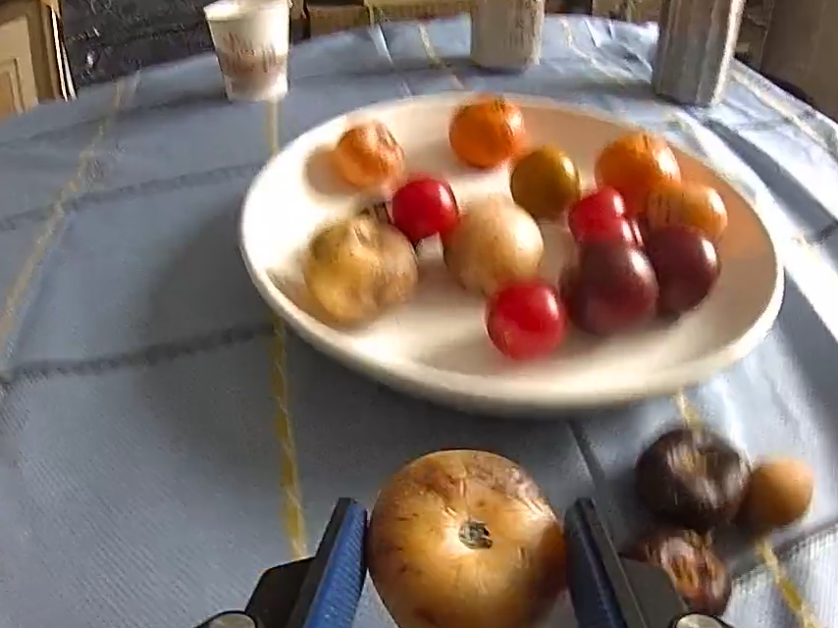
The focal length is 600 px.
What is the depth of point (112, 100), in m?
0.467
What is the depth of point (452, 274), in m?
0.261
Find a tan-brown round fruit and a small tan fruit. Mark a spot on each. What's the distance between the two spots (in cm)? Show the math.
Tan-brown round fruit: at (466, 553), depth ~ 11.2 cm
Small tan fruit: at (776, 497), depth ~ 18.2 cm
Gap in the image plane ~ 10.6 cm
Depth gap = 18.2 - 11.2 = 7.0 cm
Distance = sqrt(gap in the image plane**2 + depth gap**2) = sqrt(10.6**2 + 7.0**2) = 12.7 cm
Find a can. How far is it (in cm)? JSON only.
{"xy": [505, 14], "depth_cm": 46.0}
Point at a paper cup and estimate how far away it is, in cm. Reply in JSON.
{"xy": [248, 46], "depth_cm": 41.2}
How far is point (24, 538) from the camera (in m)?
0.177
